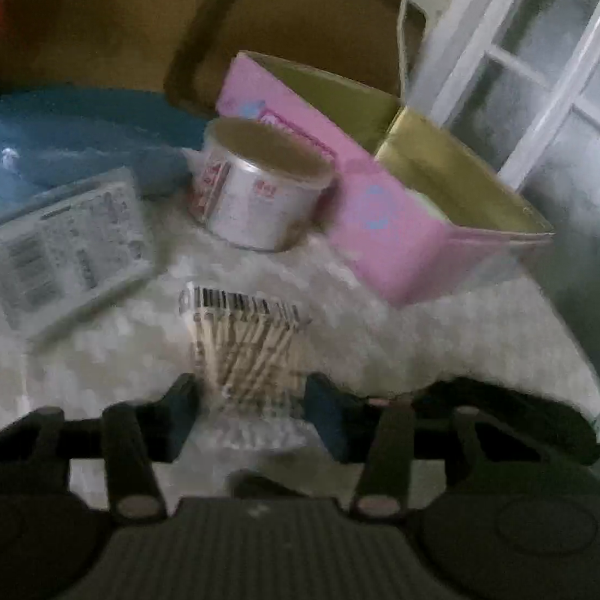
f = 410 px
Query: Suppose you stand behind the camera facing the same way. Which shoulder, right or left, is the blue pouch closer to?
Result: left
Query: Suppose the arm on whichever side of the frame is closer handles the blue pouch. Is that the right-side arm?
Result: no
